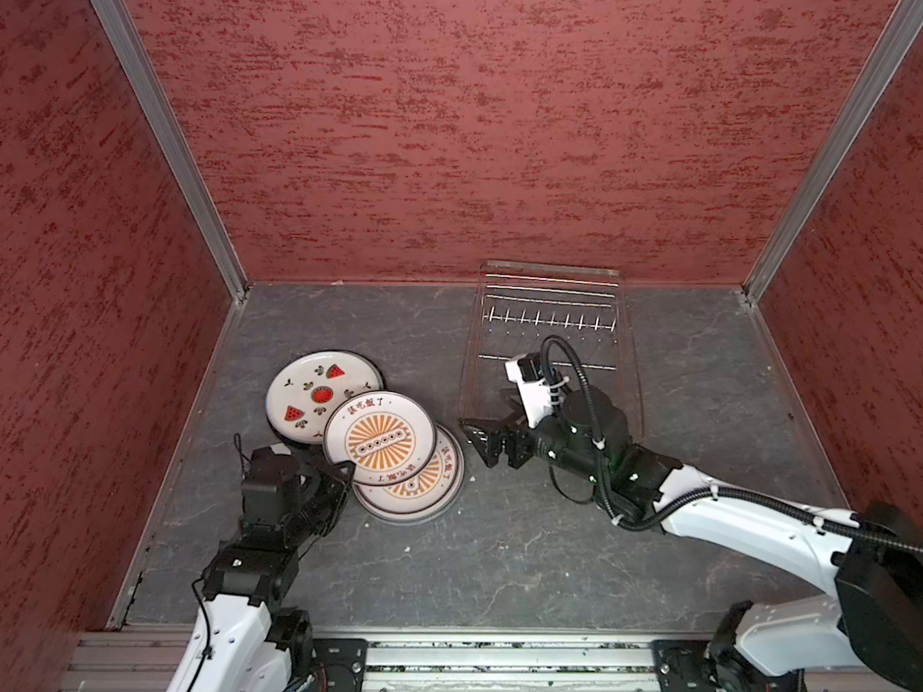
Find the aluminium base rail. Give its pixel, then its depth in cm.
(399, 671), 76.5 cm
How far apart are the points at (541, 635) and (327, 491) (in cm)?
38.3
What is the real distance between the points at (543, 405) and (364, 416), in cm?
34.1
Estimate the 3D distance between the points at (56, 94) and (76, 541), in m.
0.618
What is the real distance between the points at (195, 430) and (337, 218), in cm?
50.7
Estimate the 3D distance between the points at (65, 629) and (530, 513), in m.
0.687
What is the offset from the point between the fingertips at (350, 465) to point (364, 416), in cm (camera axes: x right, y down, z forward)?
0.9, -6.8, 6.7
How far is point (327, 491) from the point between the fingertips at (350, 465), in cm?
10.3
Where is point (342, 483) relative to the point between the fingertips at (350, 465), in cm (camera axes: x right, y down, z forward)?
1.5, -0.3, -11.3
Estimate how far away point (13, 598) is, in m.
0.661
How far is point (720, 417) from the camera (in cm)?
103.8
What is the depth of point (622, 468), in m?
0.649
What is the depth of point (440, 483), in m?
0.909
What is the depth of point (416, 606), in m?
0.810
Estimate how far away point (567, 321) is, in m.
1.075
